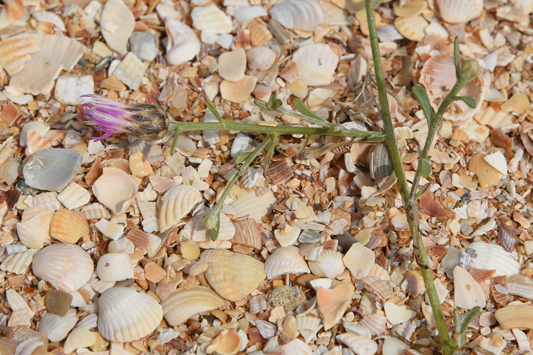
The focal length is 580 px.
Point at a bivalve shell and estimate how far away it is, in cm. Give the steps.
Location: (127, 314)
Edge pixels: (98, 315), (162, 314)
Span in the image = √((162 - 98)² + (315 - 314)²) = 64 px
Actual span ≈ 1.8 cm
Depth = focal length · actual span / span in the image = 580 · 1.8 / 64 = 16.3 cm
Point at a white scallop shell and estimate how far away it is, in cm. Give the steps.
Location: (189, 304)
Edge pixels: (163, 312), (219, 296)
Span in the image = √((219 - 163)² + (312 - 296)²) = 58 px
Actual span ≈ 1.7 cm
Depth = focal length · actual span / span in the image = 580 · 1.7 / 58 = 17.0 cm
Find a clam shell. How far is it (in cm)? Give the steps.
Location: (232, 273)
Edge pixels: (200, 259), (259, 283)
Span in the image = √((259 - 200)² + (283 - 259)²) = 64 px
Actual span ≈ 1.9 cm
Depth = focal length · actual span / span in the image = 580 · 1.9 / 64 = 17.2 cm
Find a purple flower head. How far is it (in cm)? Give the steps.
Location: (125, 118)
Edge pixels: (81, 110), (168, 126)
Span in the image = √((168 - 81)² + (126 - 110)²) = 88 px
Actual span ≈ 2.5 cm
Depth = focal length · actual span / span in the image = 580 · 2.5 / 88 = 16.5 cm
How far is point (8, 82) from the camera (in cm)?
19.8
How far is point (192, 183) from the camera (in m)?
0.181
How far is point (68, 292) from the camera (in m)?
0.165
